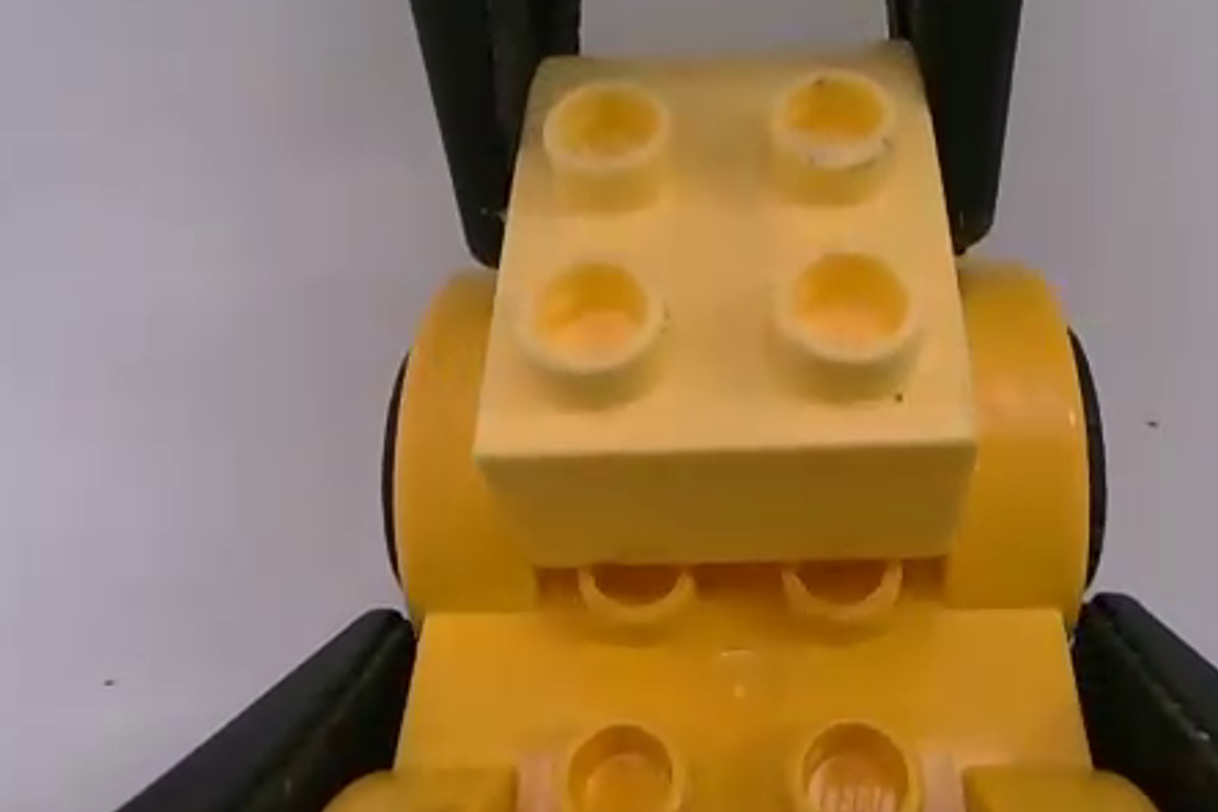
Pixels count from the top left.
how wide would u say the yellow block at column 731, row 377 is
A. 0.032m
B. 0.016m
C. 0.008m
A
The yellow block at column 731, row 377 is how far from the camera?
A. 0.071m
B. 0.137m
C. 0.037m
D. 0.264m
A
